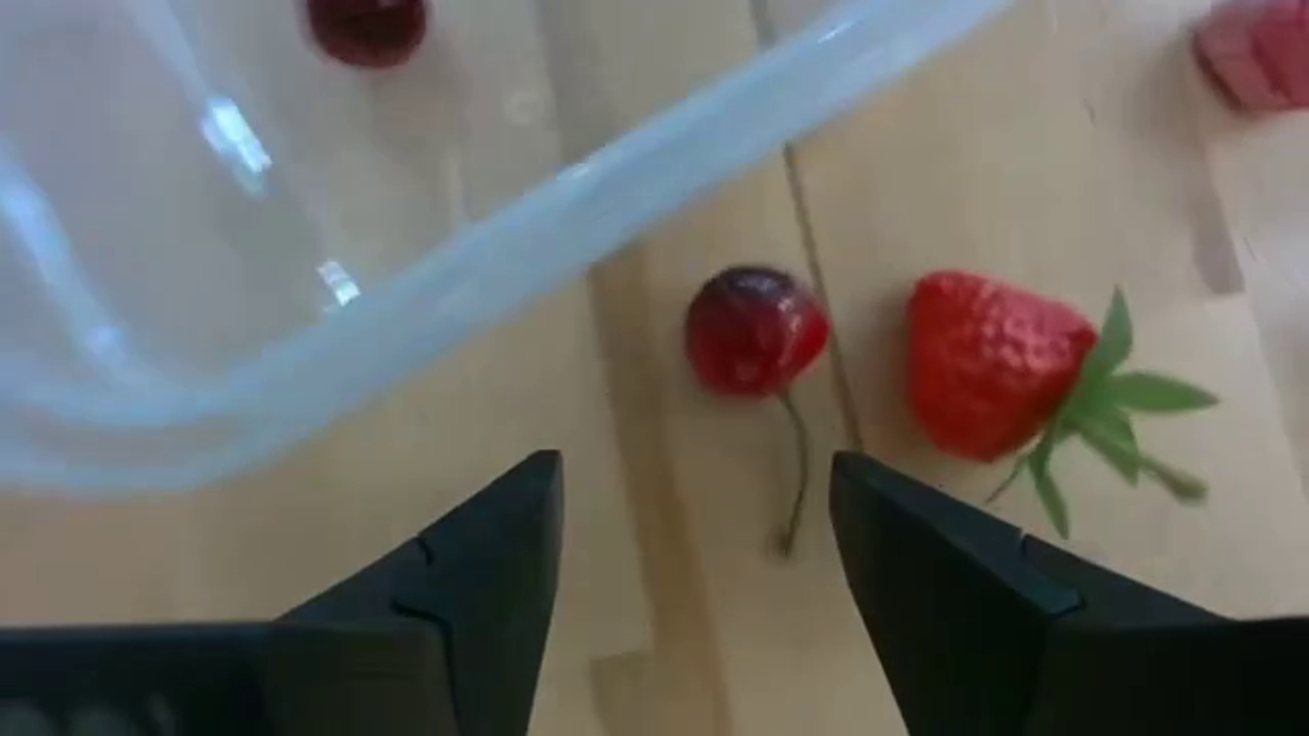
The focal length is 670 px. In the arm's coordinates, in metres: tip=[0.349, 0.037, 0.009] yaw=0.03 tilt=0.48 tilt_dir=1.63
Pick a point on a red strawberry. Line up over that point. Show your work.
Red strawberry: pixel (1001, 369)
Where the gripper would land: (708, 478)
Offset right in the image ≈ 0.051 m
Offset up in the image ≈ 0.019 m
Image right, in the arm's axes = (cos(yaw), sin(yaw)) = (cos(0.03), sin(0.03)) = (1.000, 0.030)
Image up, in the arm's axes = (-sin(yaw), cos(yaw)) = (-0.030, 1.000)
Move = offset right × image right + offset up × image up = 0.051 × (1.000, 0.030) + 0.019 × (-0.030, 1.000) = (0.050, 0.021) m
Goal = tip + move = (0.349, 0.037) + (0.050, 0.021) = (0.399, 0.058) m
Length of the move = √(0.050² + 0.021²) = 0.054 m
Already lined up (within 0.02 m)? 0.054 ≥ 0.02, so no
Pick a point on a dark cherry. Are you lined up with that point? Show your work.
Dark cherry: pixel (755, 332)
Where the gripper would land: (708, 478)
Offset right in the image ≈ 0.008 m
Offset up in the image ≈ 0.027 m
Image right, in the arm's axes = (cos(yaw), sin(yaw)) = (cos(0.03), sin(0.03)) = (1.000, 0.030)
Image up, in the arm's axes = (-sin(yaw), cos(yaw)) = (-0.030, 1.000)
Move = offset right × image right + offset up × image up = 0.008 × (1.000, 0.030) + 0.027 × (-0.030, 1.000) = (0.007, 0.027) m
Goal = tip + move = (0.349, 0.037) + (0.007, 0.027) = (0.356, 0.064) m
Length of the move = √(0.007² + 0.027²) = 0.028 m
Lined up (within 0.02 m)? 0.028 ≥ 0.02, so no
